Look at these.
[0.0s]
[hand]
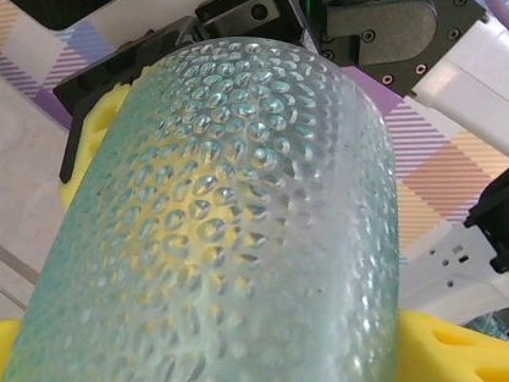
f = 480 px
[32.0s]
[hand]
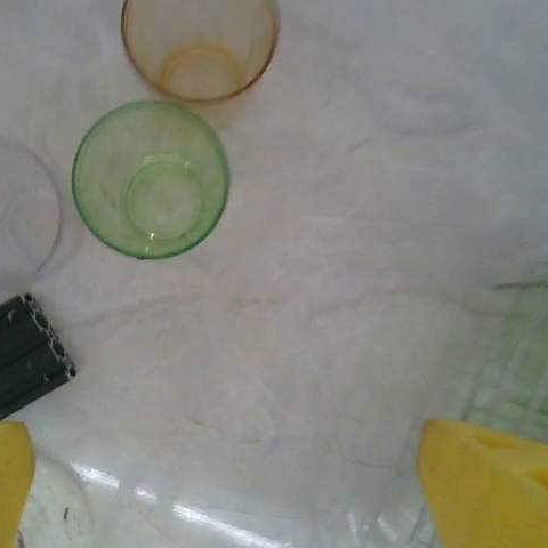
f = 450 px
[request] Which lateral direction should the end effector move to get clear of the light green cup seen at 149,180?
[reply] right
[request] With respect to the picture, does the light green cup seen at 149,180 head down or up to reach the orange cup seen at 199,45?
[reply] up
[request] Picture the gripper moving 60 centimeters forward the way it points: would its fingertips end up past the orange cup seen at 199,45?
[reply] yes
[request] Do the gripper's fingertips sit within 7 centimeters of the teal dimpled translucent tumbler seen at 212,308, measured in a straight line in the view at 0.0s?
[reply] yes
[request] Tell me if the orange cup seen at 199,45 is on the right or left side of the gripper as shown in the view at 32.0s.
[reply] left
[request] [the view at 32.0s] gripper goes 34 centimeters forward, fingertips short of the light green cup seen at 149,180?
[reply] no
